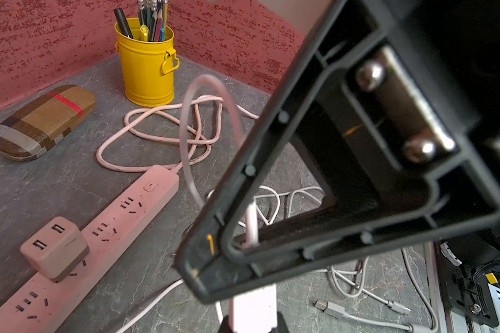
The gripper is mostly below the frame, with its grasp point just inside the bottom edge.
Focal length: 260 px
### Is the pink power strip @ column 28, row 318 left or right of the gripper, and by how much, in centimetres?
For the pink power strip @ column 28, row 318: 20 cm to the left.

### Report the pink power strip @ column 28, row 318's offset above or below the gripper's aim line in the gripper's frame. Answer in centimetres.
For the arm to point straight at the pink power strip @ column 28, row 318, its up/down shift in the tool frame is 12 cm down.

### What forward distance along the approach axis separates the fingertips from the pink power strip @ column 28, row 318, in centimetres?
About 9 cm.

